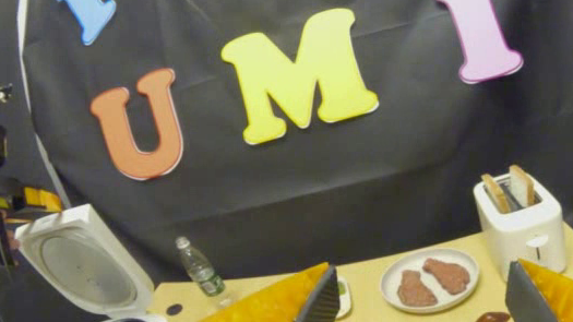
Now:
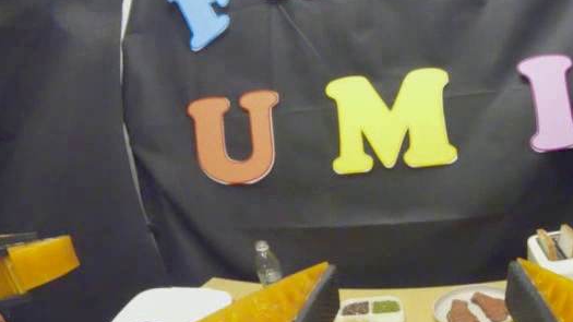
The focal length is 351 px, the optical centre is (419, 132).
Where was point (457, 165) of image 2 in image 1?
[380, 112]
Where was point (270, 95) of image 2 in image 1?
[165, 73]
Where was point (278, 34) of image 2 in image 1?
[165, 6]
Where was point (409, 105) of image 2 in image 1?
[314, 53]
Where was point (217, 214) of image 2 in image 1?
[143, 214]
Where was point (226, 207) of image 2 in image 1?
[149, 205]
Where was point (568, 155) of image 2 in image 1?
[505, 83]
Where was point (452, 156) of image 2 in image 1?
[372, 103]
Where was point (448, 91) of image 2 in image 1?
[355, 30]
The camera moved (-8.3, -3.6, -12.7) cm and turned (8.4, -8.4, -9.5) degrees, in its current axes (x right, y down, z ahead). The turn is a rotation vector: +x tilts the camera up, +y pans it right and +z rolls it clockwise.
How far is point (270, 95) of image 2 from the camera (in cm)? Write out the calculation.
Same point in image 1: (165, 73)
Lens distortion: too large to triangulate
Depth by eye ≈ 100.3 cm
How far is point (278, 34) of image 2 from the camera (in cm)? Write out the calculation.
Same point in image 1: (165, 6)
Lens distortion: too large to triangulate
Depth by eye ≈ 100.7 cm
